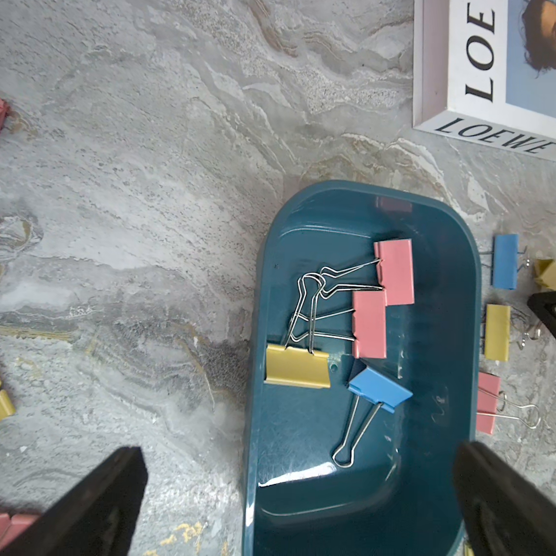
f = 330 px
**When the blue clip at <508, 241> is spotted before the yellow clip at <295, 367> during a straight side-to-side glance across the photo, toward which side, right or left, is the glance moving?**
Left.

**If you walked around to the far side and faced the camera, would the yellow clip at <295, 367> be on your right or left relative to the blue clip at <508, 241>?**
Right.

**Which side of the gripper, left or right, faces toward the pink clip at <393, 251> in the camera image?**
Right.

